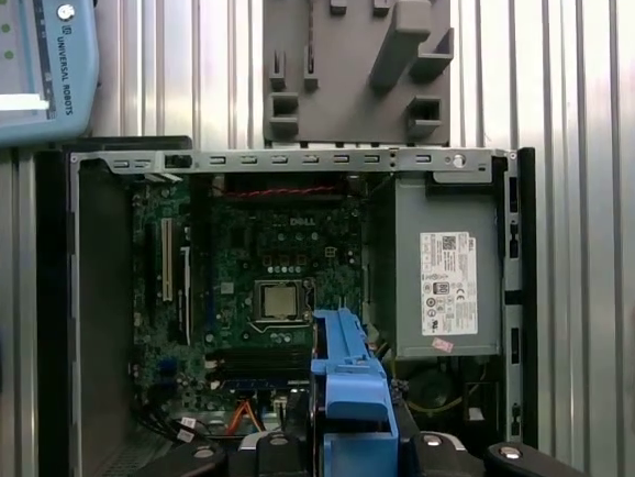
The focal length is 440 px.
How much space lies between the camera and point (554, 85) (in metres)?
0.491

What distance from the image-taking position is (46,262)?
306mm

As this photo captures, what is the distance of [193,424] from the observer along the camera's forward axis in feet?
1.373

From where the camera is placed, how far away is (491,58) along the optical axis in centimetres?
48.9

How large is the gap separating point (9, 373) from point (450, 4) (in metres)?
0.641

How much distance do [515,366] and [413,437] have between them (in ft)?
0.802

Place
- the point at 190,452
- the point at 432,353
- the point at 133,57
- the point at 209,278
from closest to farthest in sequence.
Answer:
1. the point at 190,452
2. the point at 432,353
3. the point at 209,278
4. the point at 133,57

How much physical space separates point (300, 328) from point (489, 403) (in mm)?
205

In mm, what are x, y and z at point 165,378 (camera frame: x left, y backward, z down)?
(161, -457, 148)

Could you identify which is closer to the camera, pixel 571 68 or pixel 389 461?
pixel 389 461

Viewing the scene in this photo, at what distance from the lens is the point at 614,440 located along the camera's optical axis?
1.606 ft

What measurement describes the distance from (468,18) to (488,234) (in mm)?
298

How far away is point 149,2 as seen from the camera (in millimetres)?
479

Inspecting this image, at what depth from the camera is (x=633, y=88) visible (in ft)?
1.617

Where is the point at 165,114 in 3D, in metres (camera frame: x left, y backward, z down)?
(0.167, -0.478, -0.136)

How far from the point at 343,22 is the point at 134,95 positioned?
24.3 centimetres

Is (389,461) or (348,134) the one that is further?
(348,134)

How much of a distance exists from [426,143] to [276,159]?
9.30 inches

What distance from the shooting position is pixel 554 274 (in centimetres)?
49.0

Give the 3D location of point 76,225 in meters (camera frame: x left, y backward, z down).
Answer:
(0.173, -0.312, -0.009)

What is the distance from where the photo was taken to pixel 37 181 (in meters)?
0.305

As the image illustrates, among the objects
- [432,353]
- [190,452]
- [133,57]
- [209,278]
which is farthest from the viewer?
[133,57]

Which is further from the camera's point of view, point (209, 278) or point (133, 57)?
point (133, 57)
